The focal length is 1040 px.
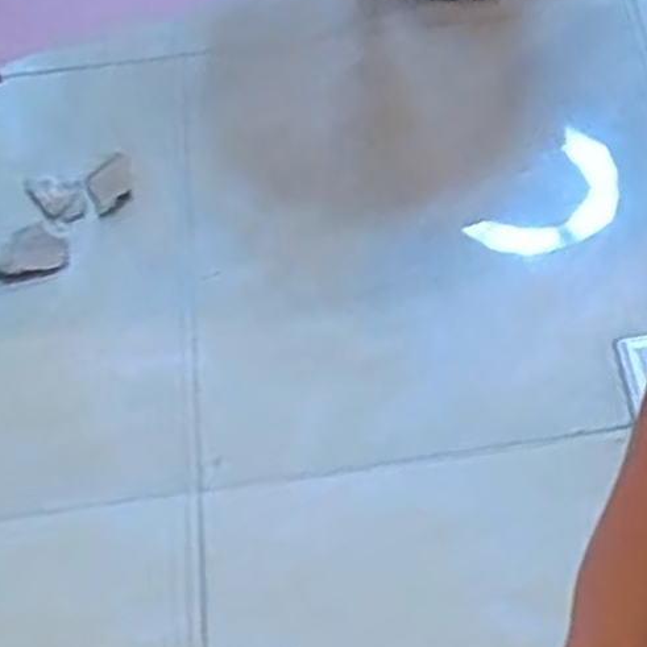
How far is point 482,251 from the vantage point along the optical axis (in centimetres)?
116.3

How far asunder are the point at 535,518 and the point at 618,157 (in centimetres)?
46.9

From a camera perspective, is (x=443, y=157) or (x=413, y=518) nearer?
(x=413, y=518)

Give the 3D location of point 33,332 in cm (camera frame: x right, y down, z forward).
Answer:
(-28.9, 0.9, 109.0)

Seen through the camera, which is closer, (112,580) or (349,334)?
(112,580)

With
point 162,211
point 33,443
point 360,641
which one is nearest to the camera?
point 360,641

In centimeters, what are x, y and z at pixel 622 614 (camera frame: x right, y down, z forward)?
(11.2, 10.9, 38.2)

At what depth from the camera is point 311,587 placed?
0.958m

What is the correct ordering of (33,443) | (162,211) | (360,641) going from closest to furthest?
(360,641) < (33,443) < (162,211)

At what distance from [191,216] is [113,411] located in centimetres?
23.9

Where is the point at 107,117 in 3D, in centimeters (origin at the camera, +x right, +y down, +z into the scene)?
(-24.7, -23.8, 123.4)

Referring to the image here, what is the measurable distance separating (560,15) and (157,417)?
691mm

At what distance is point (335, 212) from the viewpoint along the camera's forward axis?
3.913 feet

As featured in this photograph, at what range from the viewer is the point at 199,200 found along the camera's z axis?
46.07 inches

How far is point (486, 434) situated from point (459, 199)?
302 mm

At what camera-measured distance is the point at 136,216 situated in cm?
115.1

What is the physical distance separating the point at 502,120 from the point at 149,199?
0.427 metres

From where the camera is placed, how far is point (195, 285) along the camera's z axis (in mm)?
1139

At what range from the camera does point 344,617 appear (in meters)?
0.947

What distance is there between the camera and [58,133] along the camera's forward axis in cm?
123.3

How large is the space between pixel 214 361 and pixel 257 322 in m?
0.064

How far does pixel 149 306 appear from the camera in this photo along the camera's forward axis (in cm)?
112.1
